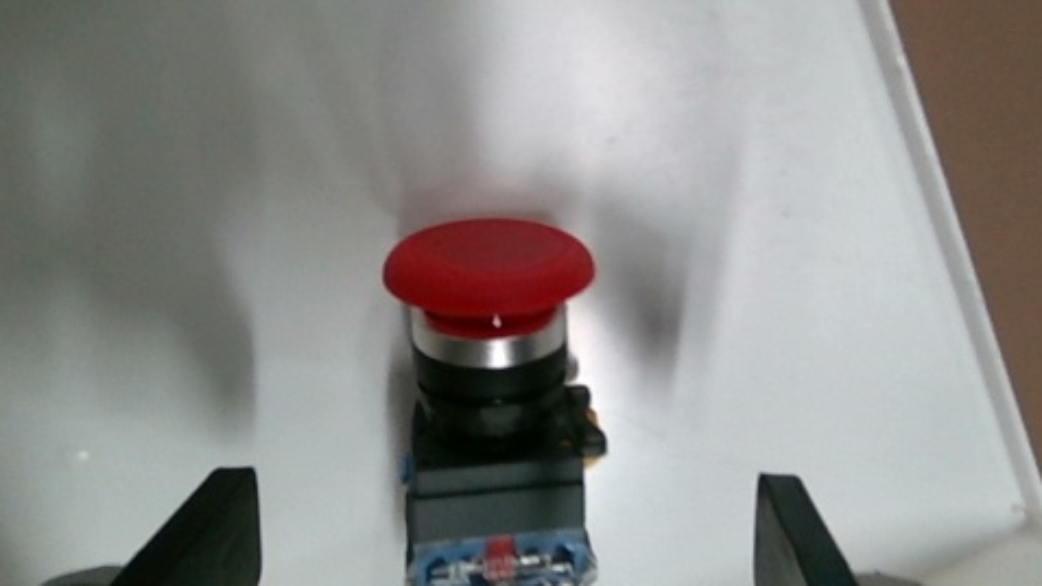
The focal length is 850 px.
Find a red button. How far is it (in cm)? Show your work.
Location: (486, 276)
Edge pixels: (383, 277), (593, 277)
Apparent size = 593 − 383 = 210 px
Actual size ≈ 4.3 cm
Depth = focal length × actual size ÷ apparent size = 850 × 4.3 ÷ 210 = 17.4 cm
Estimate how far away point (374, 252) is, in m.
0.188
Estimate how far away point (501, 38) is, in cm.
18.3
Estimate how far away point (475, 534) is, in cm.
17.1
